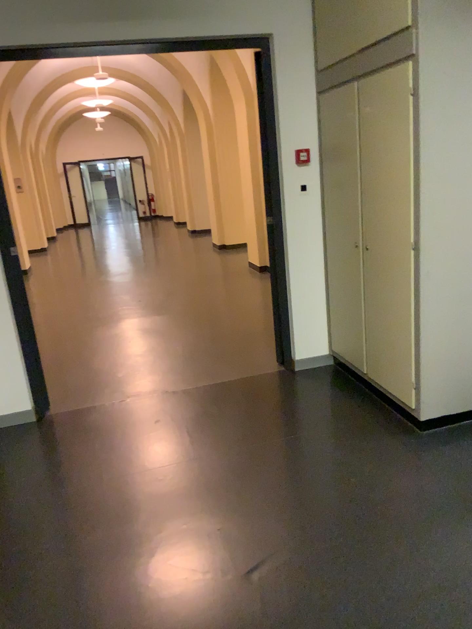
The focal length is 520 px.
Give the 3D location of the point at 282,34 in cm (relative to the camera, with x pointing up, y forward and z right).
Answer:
(169, 321, 30)

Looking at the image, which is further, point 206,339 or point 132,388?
point 206,339

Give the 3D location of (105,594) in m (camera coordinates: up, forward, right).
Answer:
(-1.04, 1.88, -0.47)

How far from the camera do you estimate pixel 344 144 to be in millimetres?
3045

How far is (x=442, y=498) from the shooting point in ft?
7.31

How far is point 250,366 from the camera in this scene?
13.0 feet

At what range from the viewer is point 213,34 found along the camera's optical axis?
3.12m

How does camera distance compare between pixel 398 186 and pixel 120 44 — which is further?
pixel 120 44

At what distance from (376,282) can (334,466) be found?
1014mm

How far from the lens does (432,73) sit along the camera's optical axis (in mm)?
2334

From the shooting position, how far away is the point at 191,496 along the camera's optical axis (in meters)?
2.42

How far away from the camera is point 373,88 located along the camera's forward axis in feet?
8.70

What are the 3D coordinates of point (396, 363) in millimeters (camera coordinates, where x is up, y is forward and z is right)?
(-307, 2852, 881)

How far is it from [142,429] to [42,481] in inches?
25.4

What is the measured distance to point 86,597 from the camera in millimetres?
1877

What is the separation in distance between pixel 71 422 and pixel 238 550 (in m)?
1.64

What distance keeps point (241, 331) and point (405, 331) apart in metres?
2.21

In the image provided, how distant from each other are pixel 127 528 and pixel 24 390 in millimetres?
1480

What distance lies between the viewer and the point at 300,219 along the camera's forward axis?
3562mm

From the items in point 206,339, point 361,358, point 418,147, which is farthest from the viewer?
point 206,339

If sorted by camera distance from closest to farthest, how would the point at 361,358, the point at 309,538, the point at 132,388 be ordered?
1. the point at 309,538
2. the point at 361,358
3. the point at 132,388

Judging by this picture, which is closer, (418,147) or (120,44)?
(418,147)

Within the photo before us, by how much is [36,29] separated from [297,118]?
1603 millimetres
